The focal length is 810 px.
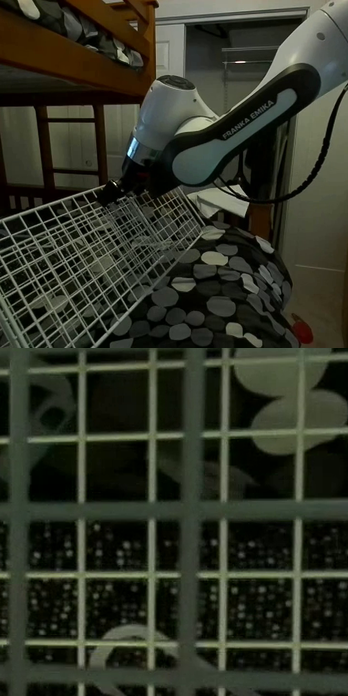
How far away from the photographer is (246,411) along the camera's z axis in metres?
0.53

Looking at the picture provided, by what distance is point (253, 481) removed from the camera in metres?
0.56

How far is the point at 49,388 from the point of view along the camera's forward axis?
0.51m

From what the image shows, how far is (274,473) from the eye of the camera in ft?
1.84

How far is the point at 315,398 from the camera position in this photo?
1.730ft

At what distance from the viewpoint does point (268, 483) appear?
0.56 meters

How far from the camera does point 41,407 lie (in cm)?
51.7
